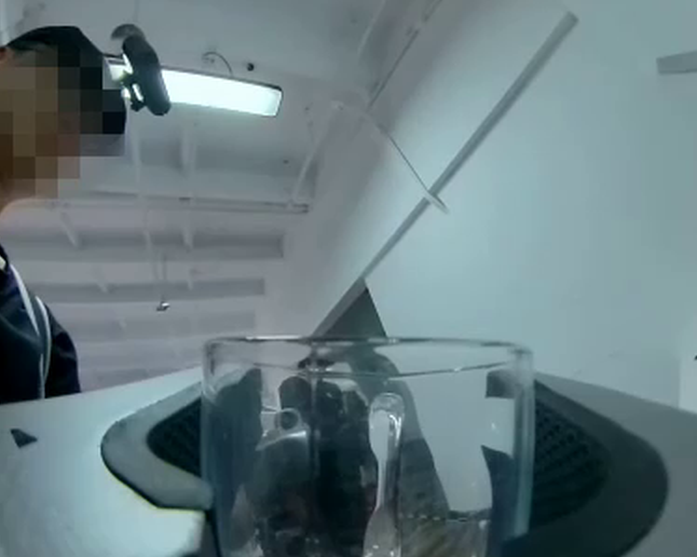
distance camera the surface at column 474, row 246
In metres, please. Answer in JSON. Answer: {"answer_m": 1.449}
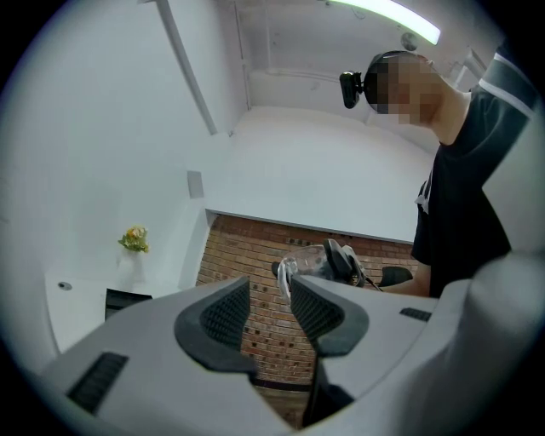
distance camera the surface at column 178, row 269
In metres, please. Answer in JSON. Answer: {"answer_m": 0.785}
